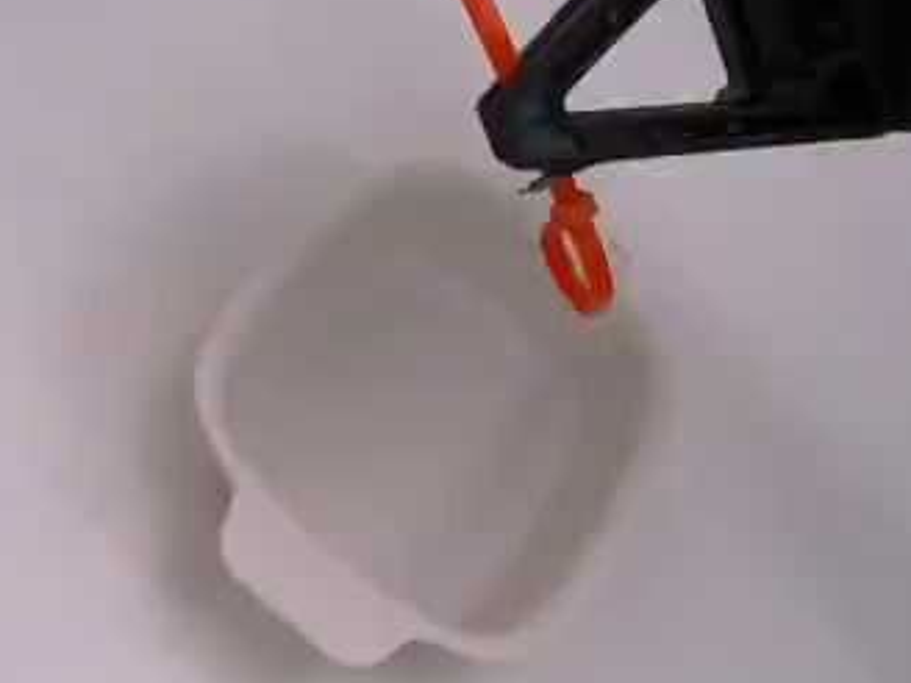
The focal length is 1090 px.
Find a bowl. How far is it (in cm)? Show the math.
Position in the image: (409, 445)
Edges: (265, 270), (569, 598)
Apparent size = sqrt((569 - 265)^2 + (598 - 270)^2) = 447 px
True size: about 14.5 cm
Depth = focal length * true size / apparent size = 1090 * 14.5 / 447 = 35.4 cm
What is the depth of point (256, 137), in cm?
44.1
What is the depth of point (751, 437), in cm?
49.0
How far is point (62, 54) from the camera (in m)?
0.415
